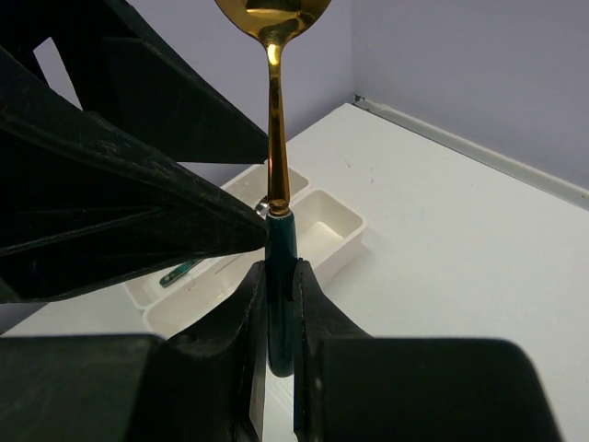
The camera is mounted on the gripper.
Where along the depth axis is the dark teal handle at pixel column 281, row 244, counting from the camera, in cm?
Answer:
13.3cm
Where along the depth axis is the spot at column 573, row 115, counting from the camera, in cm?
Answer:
45.5cm
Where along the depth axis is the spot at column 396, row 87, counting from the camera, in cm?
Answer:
65.5cm
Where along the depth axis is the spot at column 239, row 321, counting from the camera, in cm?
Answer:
8.6cm
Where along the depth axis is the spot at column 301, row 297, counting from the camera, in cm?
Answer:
10.2cm
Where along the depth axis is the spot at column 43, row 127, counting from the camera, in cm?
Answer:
7.9cm
